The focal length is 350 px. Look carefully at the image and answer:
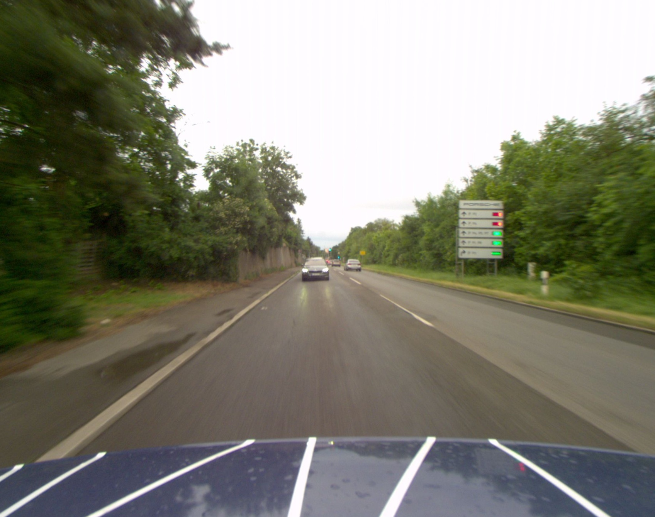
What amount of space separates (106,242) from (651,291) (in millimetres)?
20184

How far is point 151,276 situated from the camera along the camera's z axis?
561 inches

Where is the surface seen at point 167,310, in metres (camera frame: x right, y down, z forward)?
(-4.50, 1.48, 9.70)

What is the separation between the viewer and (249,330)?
783cm

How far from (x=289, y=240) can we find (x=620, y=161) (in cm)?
4448

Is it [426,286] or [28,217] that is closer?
[28,217]

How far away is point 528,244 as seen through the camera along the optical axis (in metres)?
19.8

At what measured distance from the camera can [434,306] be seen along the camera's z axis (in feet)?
37.6

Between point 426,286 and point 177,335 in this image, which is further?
point 426,286

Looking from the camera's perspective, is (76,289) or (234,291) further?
(234,291)

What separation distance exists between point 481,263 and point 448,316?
14928 mm

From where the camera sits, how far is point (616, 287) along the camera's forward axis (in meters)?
13.3

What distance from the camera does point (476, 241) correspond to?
67.5ft

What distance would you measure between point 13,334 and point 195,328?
3172mm

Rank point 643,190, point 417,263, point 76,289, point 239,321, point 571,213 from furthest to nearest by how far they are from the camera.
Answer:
point 417,263 → point 571,213 → point 643,190 → point 239,321 → point 76,289

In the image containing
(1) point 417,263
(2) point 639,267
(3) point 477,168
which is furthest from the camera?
(1) point 417,263

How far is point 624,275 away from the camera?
1313 centimetres

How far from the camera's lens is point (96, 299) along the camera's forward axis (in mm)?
10880

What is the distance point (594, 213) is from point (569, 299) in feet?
14.6

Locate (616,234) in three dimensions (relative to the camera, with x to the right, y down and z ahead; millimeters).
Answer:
(11804, -992, 14912)

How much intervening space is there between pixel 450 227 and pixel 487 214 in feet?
27.6

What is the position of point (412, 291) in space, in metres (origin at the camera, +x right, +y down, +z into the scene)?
(3.86, 1.55, 16.28)

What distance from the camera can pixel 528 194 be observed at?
19881 mm
